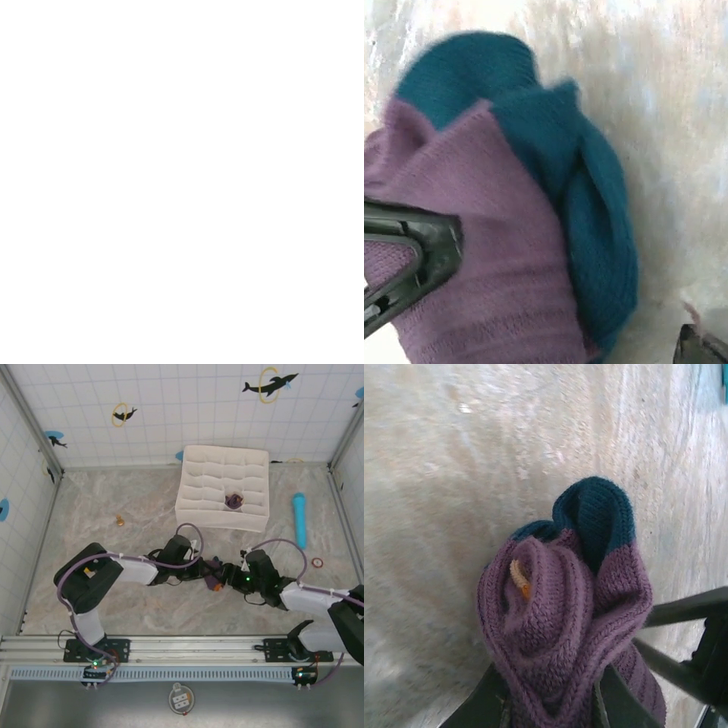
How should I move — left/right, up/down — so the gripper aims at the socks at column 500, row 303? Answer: 0.3 cm left, then 0.8 cm up
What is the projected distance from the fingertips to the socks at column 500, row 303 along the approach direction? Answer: 0.6 cm
